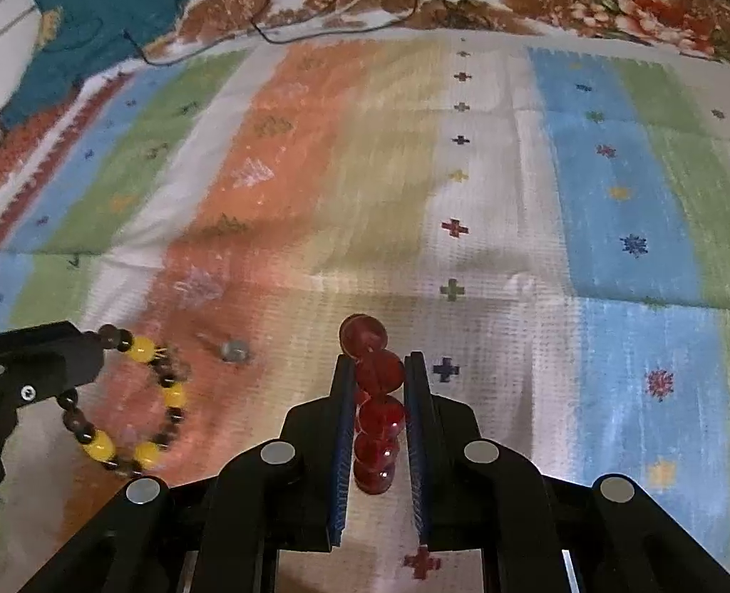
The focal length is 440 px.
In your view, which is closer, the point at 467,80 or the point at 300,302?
the point at 300,302

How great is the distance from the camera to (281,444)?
0.273ft

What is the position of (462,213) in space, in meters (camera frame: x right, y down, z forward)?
(0.075, -0.063, 0.327)

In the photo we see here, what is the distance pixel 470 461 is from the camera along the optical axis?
7.8cm

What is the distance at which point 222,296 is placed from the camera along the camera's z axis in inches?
12.55

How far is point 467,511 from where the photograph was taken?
70 millimetres

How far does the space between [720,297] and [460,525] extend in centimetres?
31.2

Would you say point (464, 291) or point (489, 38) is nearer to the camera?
point (464, 291)

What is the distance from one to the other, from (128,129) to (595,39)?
657 millimetres

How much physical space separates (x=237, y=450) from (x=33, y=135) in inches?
26.75

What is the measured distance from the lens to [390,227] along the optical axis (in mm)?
329

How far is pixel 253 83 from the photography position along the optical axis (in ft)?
1.60

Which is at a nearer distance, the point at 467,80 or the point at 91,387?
the point at 91,387

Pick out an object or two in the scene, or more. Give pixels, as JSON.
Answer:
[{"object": "red bracelet", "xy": [378, 406]}, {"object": "silver ring", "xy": [233, 351]}]

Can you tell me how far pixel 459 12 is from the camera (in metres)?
0.55

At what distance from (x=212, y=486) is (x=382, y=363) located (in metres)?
0.07

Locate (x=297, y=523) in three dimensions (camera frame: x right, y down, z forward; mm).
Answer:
(-12, 40, 69)

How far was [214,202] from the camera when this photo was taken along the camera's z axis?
378mm
